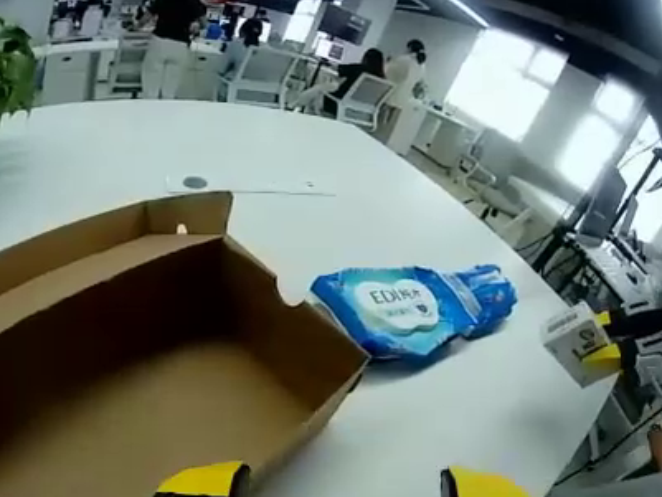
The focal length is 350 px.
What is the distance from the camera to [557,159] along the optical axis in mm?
3630

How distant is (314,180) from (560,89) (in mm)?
4524

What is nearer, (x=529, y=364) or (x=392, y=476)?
(x=392, y=476)

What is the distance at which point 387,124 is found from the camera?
11.784 feet

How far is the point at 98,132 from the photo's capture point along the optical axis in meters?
0.592

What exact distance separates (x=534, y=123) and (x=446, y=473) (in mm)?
4866

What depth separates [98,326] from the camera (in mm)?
203

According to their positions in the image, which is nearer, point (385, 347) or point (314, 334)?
point (314, 334)

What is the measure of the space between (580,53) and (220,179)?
4.927m

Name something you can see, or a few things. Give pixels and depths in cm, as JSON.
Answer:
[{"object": "open shoe box", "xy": [114, 373], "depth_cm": 22.6}]

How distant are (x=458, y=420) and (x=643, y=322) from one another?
250 mm

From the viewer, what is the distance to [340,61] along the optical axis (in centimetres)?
337.9

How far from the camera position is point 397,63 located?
2996 mm

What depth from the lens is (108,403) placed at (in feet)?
0.671

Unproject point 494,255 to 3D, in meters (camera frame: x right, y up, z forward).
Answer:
(0.358, -0.005, 0.707)

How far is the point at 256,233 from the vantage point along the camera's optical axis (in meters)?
0.457

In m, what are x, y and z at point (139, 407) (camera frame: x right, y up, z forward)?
(-0.147, -0.112, 0.213)
